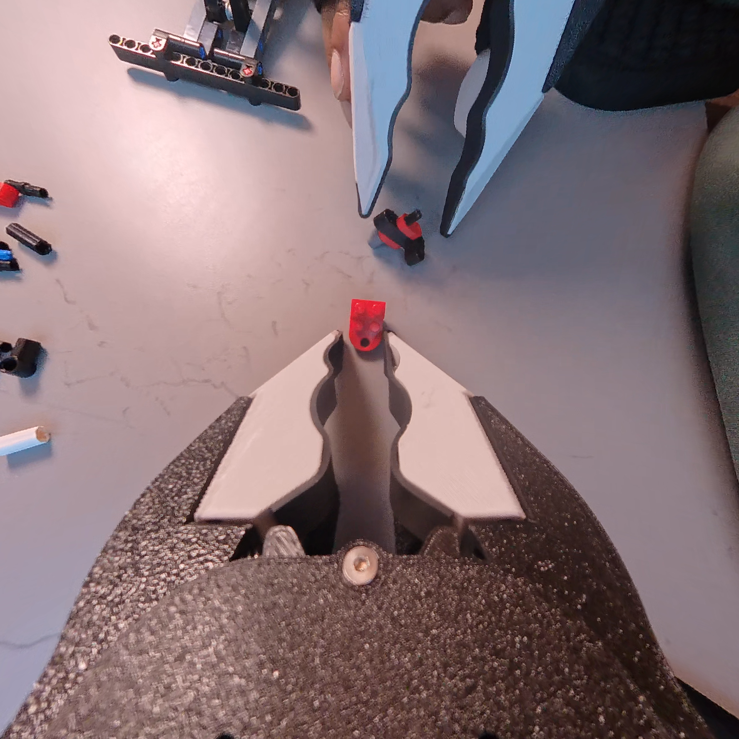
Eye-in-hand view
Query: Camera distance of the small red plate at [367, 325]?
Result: 5.9 in
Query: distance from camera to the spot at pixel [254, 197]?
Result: 6.6 in
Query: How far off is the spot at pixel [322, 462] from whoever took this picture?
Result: 2.9 in
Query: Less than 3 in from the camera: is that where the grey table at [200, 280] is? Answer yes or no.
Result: no
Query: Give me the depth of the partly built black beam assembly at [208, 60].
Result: 6.9 in
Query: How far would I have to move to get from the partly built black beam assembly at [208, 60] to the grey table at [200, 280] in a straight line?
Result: 5.2 in
